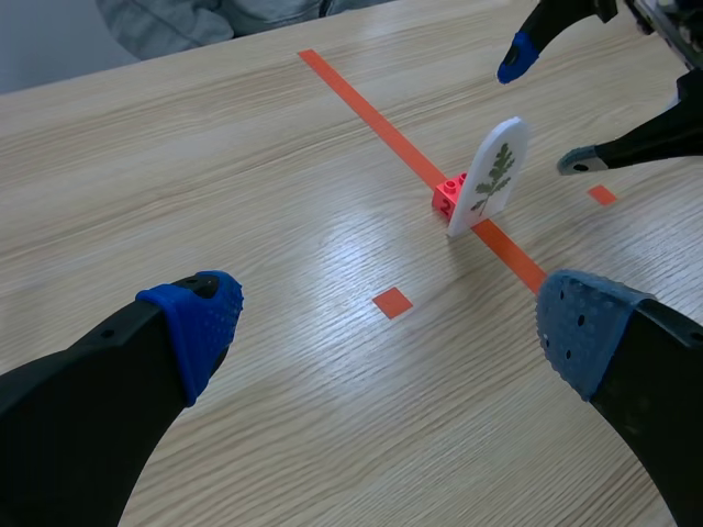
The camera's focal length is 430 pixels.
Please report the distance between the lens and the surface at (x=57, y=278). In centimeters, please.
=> Looking through the camera, the surface at (x=57, y=278) is about 28.2 centimeters away.
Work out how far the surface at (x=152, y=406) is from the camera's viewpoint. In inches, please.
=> Along the camera's viewing axis, the surface at (x=152, y=406) is 3.4 inches out.
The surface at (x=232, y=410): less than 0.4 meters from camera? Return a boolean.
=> true
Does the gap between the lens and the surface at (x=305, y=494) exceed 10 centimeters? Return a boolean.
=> true
